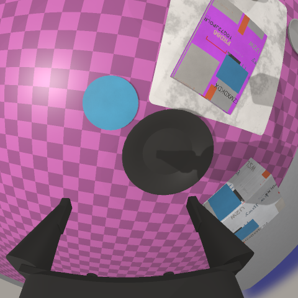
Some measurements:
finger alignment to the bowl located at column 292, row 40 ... Right: 0.345 m and up: 0.231 m.
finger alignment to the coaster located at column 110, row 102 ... Left: 0.027 m and up: 0.062 m.
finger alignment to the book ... Right: 0.141 m and up: 0.147 m.
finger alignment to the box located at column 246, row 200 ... Right: 0.215 m and down: 0.091 m.
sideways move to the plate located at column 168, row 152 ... Right: 0.067 m.
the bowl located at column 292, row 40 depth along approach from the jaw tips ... 0.151 m.
